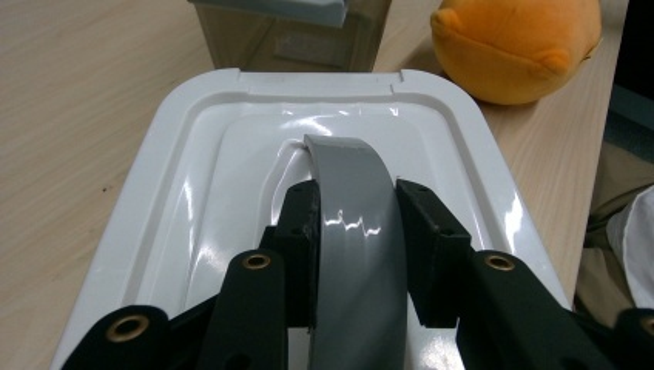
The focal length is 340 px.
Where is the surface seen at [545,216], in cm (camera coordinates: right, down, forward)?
(15.7, 2.3, 24.0)

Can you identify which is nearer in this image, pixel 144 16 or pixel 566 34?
pixel 566 34

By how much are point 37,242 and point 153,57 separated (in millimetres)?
197

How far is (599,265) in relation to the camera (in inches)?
12.20

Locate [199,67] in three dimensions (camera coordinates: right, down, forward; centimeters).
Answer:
(-12.0, -11.2, 31.5)

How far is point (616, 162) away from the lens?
425 millimetres

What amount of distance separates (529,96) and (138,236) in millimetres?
295

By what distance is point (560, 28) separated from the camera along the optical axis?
9.30 inches

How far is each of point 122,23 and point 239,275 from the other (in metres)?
0.40

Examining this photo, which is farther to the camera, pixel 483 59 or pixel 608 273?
pixel 608 273

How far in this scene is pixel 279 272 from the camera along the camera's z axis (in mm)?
65

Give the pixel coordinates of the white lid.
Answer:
[232,154]

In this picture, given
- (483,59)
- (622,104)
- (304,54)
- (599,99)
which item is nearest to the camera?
(304,54)

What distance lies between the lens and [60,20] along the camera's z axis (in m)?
0.35

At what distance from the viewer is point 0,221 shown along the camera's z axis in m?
0.21

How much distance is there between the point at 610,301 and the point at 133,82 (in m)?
0.46

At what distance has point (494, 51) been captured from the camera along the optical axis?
0.25 m

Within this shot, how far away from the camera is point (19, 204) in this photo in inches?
8.43
